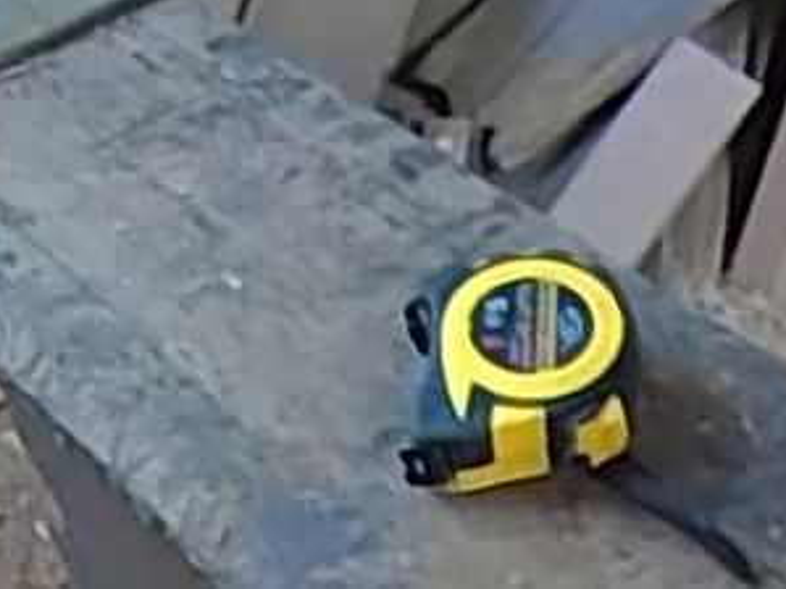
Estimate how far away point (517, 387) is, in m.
0.515
